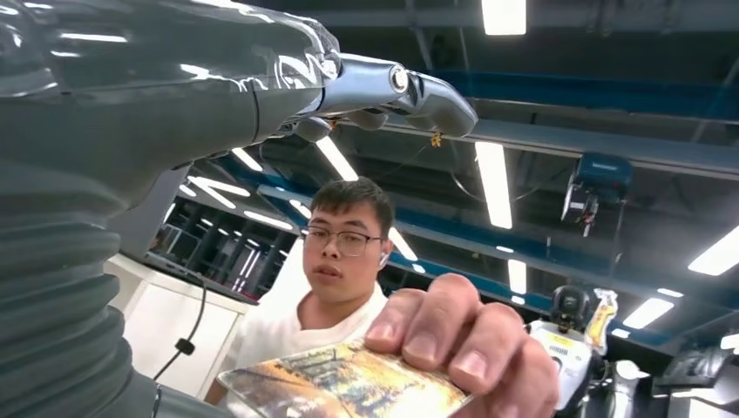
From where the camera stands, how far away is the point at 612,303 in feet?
5.80

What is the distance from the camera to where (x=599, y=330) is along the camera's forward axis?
5.724ft
